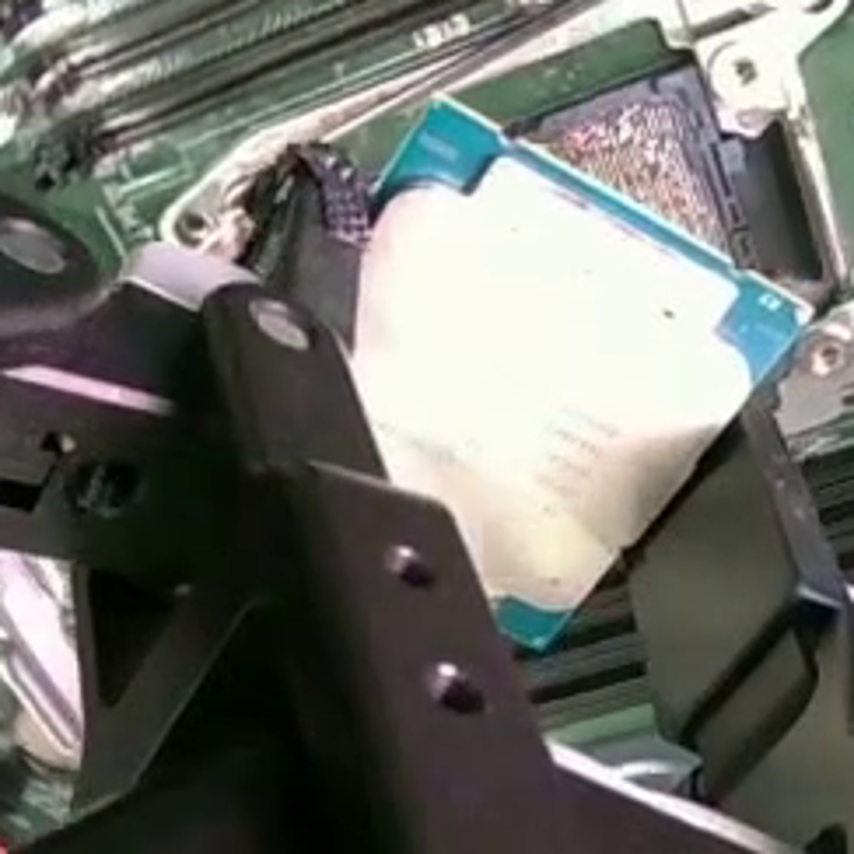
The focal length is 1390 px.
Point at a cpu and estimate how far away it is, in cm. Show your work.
Position in the image: (551, 397)
Endpoints: (376, 189), (682, 488)
Size in pixels = √((682 - 376)² + (488 - 189)²) = 428 px
Real size ≈ 4.8 cm
Distance = focal length · real size / size in pixels = 1390 · 4.8 / 428 = 15.6 cm
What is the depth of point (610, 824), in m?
0.089
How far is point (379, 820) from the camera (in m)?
0.070
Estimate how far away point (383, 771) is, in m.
0.072
